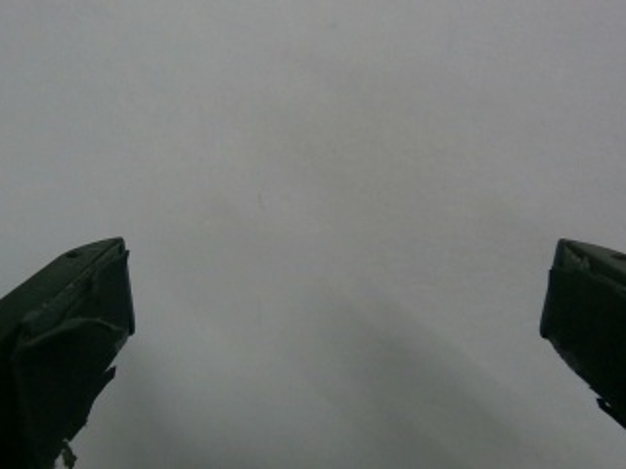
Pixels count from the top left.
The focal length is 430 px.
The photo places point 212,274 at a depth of 15.1 cm.
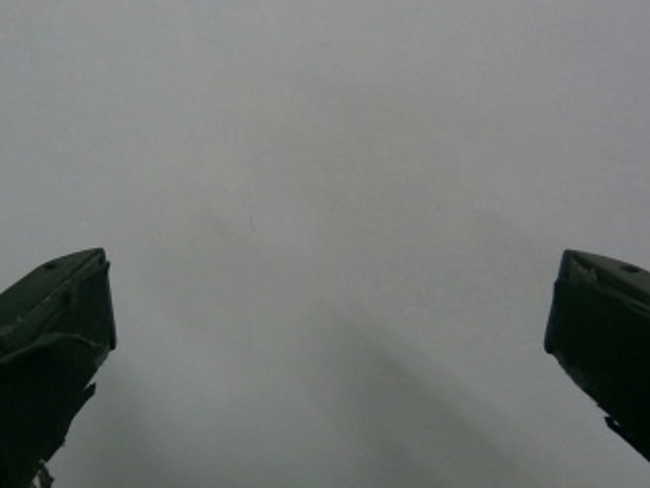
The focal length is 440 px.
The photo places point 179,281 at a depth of 15.5 cm.
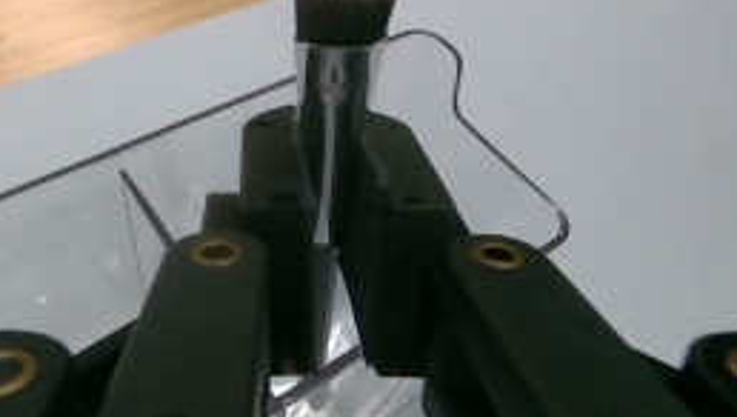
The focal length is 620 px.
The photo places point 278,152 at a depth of 10.0 cm.
